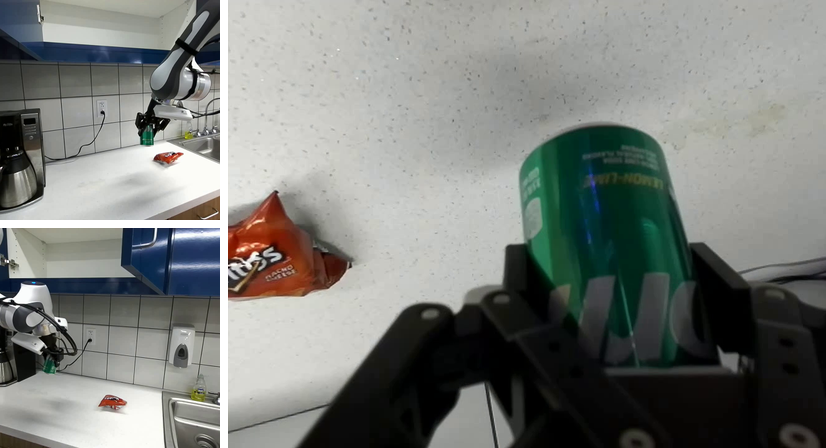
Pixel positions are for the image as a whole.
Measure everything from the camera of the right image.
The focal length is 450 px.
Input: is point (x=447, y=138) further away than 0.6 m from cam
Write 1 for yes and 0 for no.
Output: 0
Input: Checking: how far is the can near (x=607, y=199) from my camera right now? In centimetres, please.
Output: 14 cm
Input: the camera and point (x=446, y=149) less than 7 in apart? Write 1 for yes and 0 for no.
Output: 0
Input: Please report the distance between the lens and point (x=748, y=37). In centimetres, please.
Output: 40 cm
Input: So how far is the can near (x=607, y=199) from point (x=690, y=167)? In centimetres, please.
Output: 39 cm
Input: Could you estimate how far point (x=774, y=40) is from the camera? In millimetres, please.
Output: 405 mm
